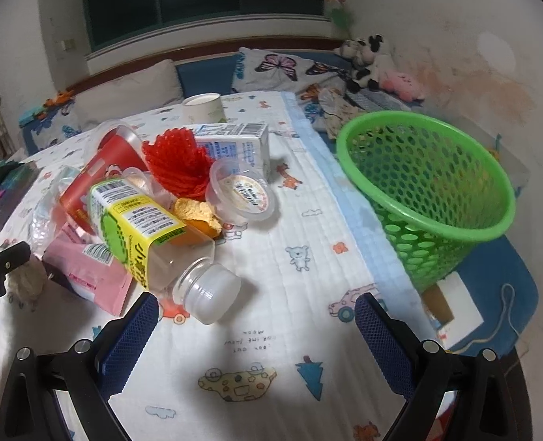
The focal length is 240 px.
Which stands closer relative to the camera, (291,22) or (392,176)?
(392,176)

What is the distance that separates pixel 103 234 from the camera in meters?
0.177

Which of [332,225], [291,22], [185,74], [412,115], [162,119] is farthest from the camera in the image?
[291,22]

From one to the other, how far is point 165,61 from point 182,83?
0.529 ft

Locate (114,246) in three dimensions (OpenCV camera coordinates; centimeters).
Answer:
(-12.8, 2.1, 16.9)

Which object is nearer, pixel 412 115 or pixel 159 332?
pixel 159 332

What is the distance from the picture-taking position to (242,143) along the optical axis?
0.233 meters

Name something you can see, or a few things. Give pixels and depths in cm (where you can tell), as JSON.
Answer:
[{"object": "small lidded cup", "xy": [242, 196], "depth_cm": 22.1}, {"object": "milk carton", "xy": [235, 147], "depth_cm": 23.7}, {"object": "green basket", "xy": [428, 177], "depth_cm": 38.7}, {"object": "red mesh", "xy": [179, 163]}, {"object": "stained wall", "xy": [491, 89]}, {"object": "drink bottle", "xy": [160, 243], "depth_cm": 14.3}]

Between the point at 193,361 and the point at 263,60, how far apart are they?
126.0 cm

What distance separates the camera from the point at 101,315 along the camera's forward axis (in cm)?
16.0

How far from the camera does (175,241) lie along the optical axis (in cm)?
14.9

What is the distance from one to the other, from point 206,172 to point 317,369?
19.8 centimetres

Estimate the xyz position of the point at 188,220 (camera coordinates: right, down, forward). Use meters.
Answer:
(-0.069, 0.000, 0.196)

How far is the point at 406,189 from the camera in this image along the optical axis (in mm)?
433

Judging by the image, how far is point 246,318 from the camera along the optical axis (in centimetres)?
16.7

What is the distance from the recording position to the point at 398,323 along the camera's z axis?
79mm

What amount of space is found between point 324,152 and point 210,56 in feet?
4.018

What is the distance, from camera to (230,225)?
0.764ft
